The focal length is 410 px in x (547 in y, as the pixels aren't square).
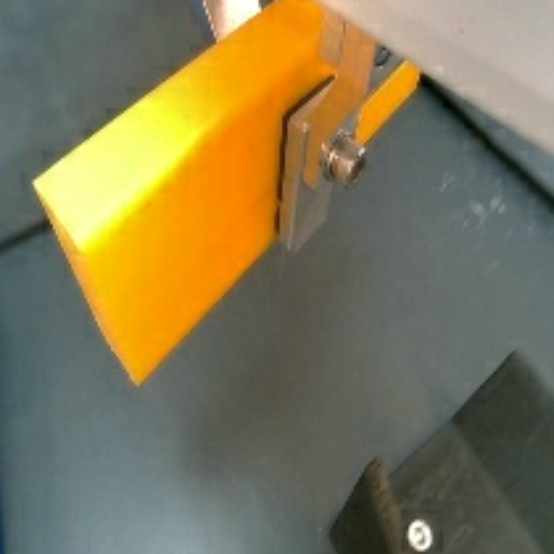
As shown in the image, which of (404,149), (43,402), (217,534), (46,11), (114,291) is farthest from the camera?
(404,149)

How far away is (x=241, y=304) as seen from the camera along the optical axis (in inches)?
9.75

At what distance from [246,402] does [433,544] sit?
0.328 feet

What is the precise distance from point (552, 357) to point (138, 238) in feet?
0.790

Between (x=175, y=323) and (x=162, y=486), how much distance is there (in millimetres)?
101

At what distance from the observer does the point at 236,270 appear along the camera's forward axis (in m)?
0.139

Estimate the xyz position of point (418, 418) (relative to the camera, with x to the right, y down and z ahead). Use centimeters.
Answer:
(7.4, 5.6, 22.2)

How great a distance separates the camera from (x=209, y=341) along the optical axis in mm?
235

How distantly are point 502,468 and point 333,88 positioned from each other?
0.527 ft

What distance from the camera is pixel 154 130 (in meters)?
0.103

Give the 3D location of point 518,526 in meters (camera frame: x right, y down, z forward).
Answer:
(0.109, 0.085, 0.193)

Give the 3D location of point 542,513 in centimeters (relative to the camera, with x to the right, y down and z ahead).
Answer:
(11.7, 7.8, 19.0)

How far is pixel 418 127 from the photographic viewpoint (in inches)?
12.95

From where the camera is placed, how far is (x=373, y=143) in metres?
0.318

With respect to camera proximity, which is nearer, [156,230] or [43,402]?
[156,230]

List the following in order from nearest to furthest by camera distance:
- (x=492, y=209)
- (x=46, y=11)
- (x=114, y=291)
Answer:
1. (x=114, y=291)
2. (x=46, y=11)
3. (x=492, y=209)

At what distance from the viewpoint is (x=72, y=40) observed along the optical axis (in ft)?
0.834

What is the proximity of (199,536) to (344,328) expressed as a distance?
0.379ft

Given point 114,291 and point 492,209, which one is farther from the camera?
point 492,209

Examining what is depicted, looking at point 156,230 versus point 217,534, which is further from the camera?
point 217,534

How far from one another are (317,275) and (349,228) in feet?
0.125

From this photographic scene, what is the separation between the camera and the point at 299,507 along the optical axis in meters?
0.198

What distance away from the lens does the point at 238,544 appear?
188 millimetres
